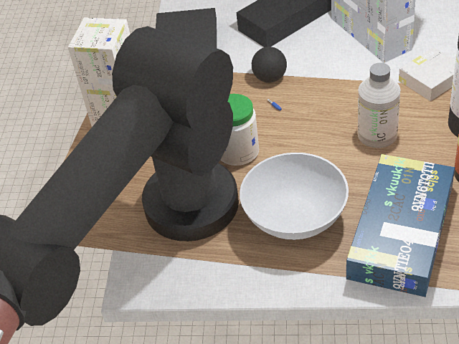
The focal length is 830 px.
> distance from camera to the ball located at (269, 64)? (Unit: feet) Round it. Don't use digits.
Five feet.
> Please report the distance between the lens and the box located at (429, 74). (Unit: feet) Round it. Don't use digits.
Five feet.
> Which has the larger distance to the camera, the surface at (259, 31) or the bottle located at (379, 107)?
The surface at (259, 31).
